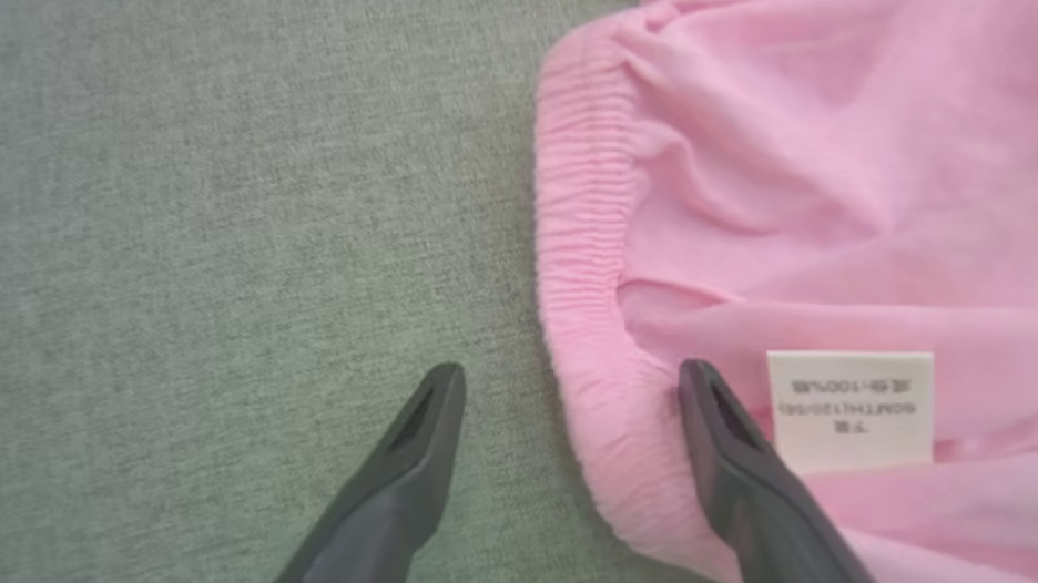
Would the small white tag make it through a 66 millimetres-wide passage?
yes
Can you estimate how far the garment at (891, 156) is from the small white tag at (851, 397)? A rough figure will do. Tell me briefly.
Estimated: 65 millimetres.
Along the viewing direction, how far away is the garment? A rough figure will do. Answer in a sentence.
The camera is 123 millimetres from the garment.
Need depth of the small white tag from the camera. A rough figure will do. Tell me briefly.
95 millimetres from the camera.
